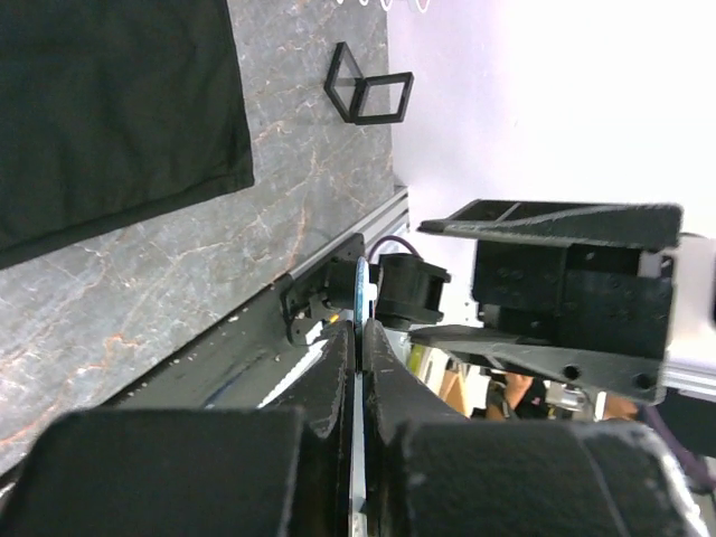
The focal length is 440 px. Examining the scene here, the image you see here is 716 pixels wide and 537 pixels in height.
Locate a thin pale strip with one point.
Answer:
(358,449)

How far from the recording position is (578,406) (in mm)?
1013

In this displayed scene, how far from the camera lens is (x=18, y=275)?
24.8 centimetres

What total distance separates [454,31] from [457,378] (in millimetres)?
965

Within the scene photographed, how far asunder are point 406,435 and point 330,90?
533mm

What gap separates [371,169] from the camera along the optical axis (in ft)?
2.182

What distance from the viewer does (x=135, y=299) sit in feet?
1.051

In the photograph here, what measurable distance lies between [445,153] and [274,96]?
379 mm

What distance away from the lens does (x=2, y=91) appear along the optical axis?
228 mm

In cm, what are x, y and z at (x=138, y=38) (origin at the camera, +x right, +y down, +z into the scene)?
(-15.3, -15.7, 29.2)

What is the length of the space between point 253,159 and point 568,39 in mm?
472

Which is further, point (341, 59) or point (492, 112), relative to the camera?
point (492, 112)

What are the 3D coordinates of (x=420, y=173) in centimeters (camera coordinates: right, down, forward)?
(9.8, -17.1, 77.6)

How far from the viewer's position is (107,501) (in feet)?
0.097

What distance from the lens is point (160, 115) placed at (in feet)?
1.035

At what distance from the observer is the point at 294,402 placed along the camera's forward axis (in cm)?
7.9

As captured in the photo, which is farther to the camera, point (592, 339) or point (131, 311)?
point (131, 311)

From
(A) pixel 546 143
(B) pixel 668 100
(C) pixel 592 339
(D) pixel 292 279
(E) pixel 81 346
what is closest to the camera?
(C) pixel 592 339
